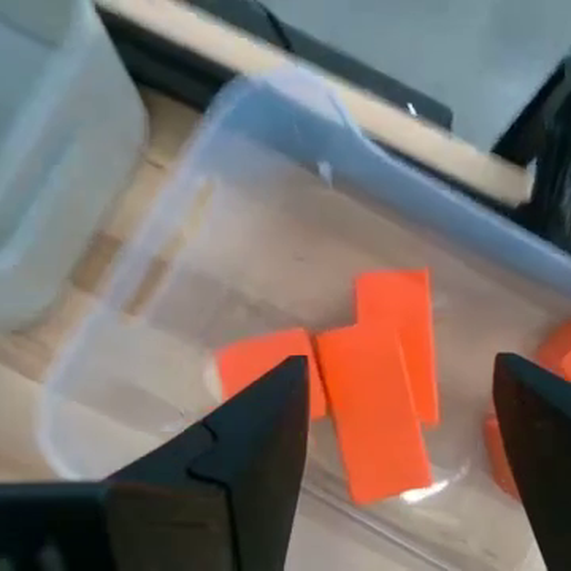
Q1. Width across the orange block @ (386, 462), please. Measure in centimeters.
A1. 2.8 cm

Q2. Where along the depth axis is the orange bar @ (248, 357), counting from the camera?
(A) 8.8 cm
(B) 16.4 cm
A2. B

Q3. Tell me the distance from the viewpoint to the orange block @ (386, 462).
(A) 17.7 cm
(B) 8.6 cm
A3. A

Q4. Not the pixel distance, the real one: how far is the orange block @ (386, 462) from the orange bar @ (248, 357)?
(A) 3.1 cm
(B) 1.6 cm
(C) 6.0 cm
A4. C

